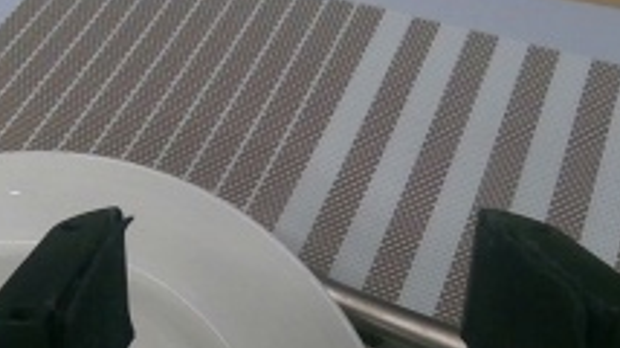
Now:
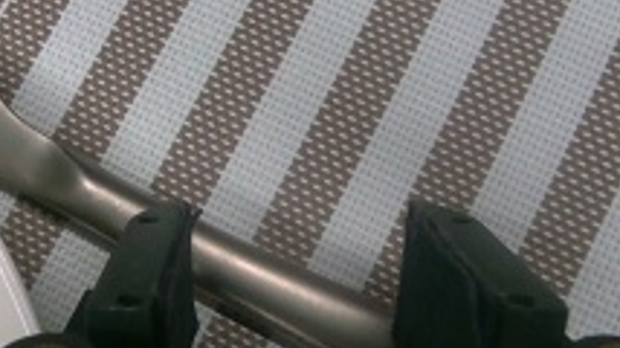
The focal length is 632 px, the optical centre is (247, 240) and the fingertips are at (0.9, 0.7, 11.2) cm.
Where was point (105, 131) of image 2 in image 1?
[327, 262]
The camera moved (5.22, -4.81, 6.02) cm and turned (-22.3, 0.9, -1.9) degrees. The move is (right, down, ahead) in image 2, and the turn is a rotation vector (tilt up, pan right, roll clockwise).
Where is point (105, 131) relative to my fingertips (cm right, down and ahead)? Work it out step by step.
In image 1: (327, 262)
Lens distortion: small
With the camera's turn undone = (327, 262) rotated by (22.3, -0.9, 1.9) degrees = (325, 9)
Shift in x = 325 - 105 = 220 px
Pixels from centre = 325 - 247 = 78 px
Depth = (focal length × move right - pixels from centre × move ahead) / shift = (632 × 5.22 - 78 × 6.02) / 220 = (3299.04 - 469.56) / 220 = 2829.48 / 220 = 12.9 cm
Right of the camera = (x - centre x) × depth / focal length = (105 - 247) × 12.9 / 632 = -2.9 cm
Down from the camera = (y - centre y) × depth / focal length = (131 - 240) × 12.9 / 632 = -2.2 cm
Offset = (right, down, depth) - fingertips = (-2.9, -2.2, 12.9) - (0.9, 0.7, 11.2) = (-3.8, -2.9, 1.7) cm
Between the fingers? no
